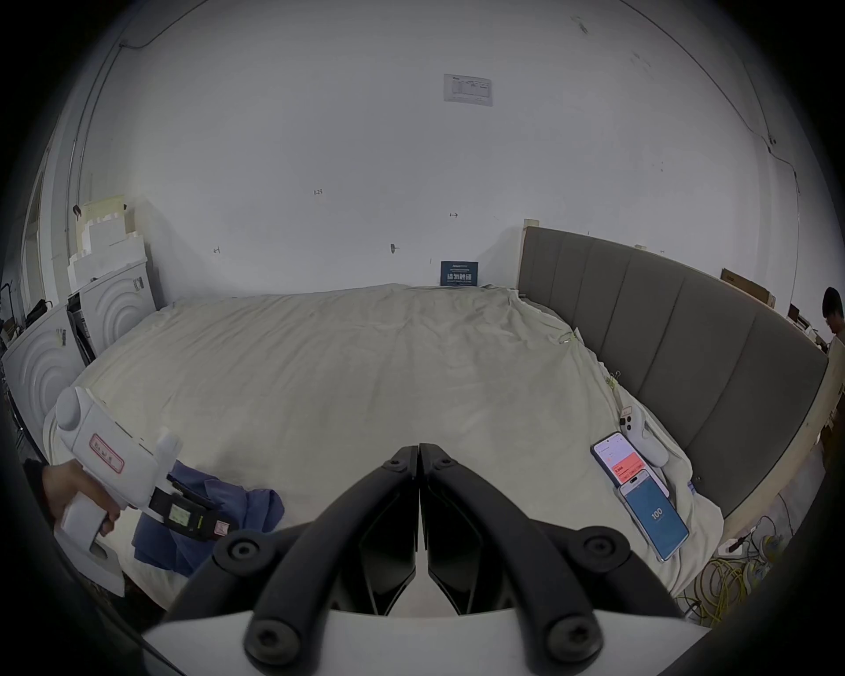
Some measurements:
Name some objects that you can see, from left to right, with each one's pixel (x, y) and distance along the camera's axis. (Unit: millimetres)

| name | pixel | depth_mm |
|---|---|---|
| dark blue sign | [452, 273] | 1153 |
| smartphone | [619, 458] | 295 |

